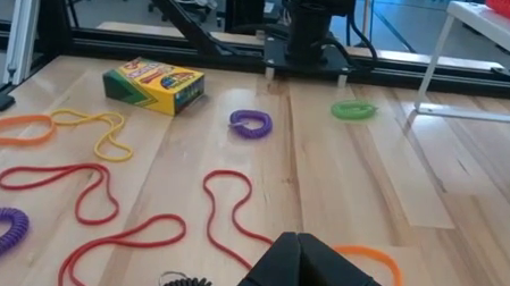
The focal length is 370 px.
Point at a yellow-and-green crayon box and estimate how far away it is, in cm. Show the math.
Location: (155, 85)
Edges: (105, 73), (197, 96)
Apparent size = √((197 - 105)² + (96 - 73)²) = 95 px
True size ≈ 10.9 cm
Depth = focal length × true size / apparent size = 370 × 10.9 / 95 = 42.5 cm
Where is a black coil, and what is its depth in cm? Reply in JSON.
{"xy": [187, 285], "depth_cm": 23.2}
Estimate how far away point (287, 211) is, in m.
0.312
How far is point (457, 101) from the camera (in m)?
0.543
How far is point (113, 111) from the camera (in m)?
0.414
